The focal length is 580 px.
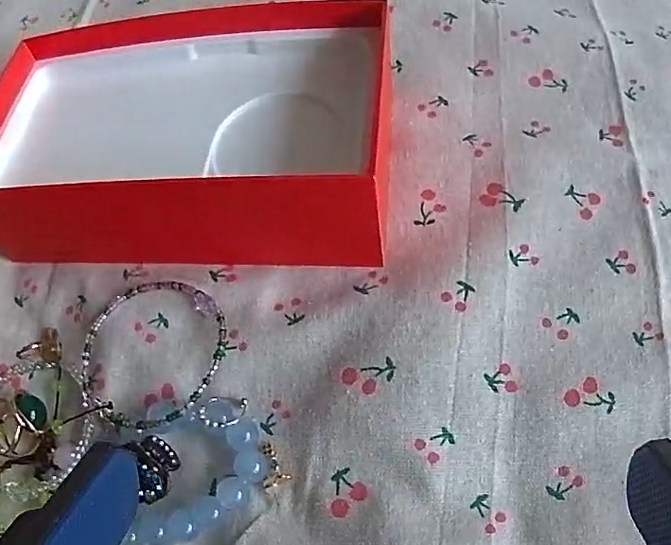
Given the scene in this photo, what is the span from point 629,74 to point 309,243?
181mm

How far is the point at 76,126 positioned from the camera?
0.779 feet

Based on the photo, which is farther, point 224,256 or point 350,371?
point 224,256

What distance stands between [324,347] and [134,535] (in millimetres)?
99

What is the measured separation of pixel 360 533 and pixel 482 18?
0.245m

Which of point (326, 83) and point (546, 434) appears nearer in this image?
point (546, 434)

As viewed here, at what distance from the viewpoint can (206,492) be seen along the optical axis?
196mm

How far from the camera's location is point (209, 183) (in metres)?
0.185

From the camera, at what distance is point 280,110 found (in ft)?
0.743

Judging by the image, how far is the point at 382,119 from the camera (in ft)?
0.630

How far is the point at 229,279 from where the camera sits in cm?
23.0

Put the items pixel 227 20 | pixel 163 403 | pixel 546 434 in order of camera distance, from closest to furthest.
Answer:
1. pixel 546 434
2. pixel 163 403
3. pixel 227 20

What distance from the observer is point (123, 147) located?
0.228 m

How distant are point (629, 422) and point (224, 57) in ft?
0.727

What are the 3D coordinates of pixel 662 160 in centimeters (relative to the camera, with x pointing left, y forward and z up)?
(-14.6, 23.0, 5.2)

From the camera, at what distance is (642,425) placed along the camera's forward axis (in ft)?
0.599

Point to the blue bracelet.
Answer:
(222, 494)

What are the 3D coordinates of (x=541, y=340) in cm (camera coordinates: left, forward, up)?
(-7.5, 20.2, -2.5)
